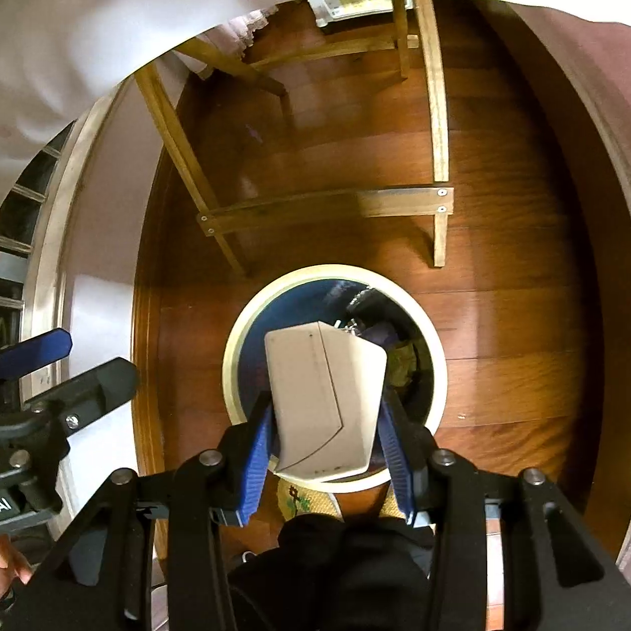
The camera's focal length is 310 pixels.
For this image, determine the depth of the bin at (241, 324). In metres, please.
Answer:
0.350 meters
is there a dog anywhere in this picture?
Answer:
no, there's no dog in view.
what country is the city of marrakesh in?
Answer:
marrakesh is in morocco.
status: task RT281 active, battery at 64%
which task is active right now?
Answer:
task RT281
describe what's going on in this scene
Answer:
a black gripper with blue pads is holding a pale, boxy object over a round bin with a cream rim. the bin sits on a reddish-brown wooden floor, with wooden furniture legs just beyond it. someone in dark clothes and yellow patterned footwear is standing right behind it.
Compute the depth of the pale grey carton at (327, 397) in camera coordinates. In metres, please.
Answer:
0.114 meters
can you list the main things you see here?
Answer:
gripper, pale box-like object, round bin, wooden legs, wood floor, patterned footwear
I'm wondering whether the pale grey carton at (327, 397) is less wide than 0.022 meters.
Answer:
No
